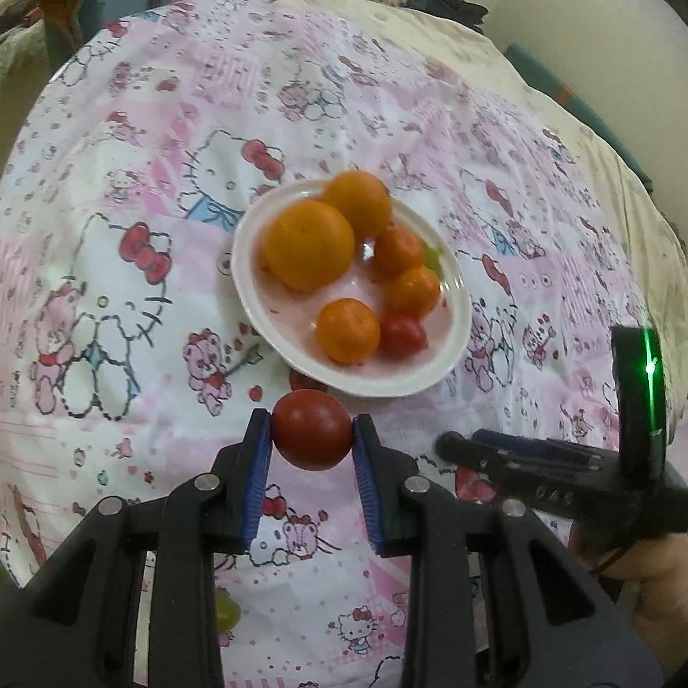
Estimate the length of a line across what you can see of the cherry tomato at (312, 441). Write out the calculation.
True span ≈ 3.1 cm
Opposite edges: (312, 389), (312, 471)
Apparent span = 471 - 389 = 82 px
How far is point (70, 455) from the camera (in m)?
0.140
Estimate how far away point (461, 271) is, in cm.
26.8
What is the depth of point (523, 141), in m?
0.491
